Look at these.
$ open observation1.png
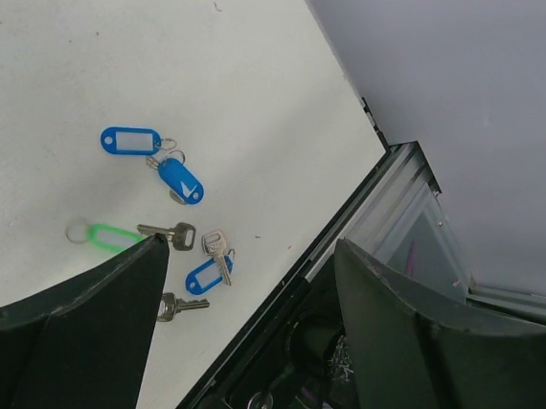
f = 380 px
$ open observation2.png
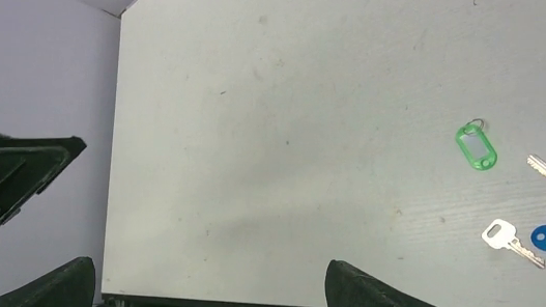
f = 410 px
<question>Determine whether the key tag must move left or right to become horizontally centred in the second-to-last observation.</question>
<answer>Right</answer>
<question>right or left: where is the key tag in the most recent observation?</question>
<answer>Right</answer>
